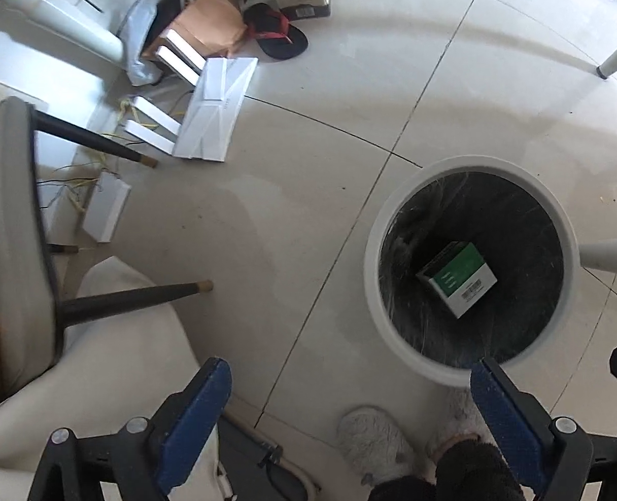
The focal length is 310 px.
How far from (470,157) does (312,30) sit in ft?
1.848

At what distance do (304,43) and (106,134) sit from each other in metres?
0.569

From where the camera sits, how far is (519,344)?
29.2 centimetres

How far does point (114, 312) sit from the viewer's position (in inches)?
13.86

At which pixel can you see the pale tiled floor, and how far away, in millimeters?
[347, 80], 589 millimeters

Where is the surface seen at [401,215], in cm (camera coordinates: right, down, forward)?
(10.2, -4.0, 33.1)

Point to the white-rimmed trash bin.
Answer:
(373,250)

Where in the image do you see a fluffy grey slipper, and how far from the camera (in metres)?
[377,444], 0.496 metres

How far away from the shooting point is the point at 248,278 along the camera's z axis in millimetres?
618

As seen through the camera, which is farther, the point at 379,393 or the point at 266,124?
the point at 266,124

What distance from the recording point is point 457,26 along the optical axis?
54.0 centimetres

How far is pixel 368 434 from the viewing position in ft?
1.677

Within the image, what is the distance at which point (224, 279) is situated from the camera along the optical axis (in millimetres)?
629

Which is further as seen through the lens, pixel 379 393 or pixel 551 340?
pixel 379 393

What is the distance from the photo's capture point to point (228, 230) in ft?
2.067

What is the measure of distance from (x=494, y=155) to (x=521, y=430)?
60.8cm

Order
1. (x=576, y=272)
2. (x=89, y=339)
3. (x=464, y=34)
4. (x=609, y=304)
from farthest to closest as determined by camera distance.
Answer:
(x=464, y=34) → (x=609, y=304) → (x=89, y=339) → (x=576, y=272)

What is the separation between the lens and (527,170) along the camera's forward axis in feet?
1.653

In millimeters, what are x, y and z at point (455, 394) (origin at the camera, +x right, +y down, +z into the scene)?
(277, 276, 500)

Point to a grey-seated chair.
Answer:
(6,241)

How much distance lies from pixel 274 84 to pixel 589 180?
74.0cm
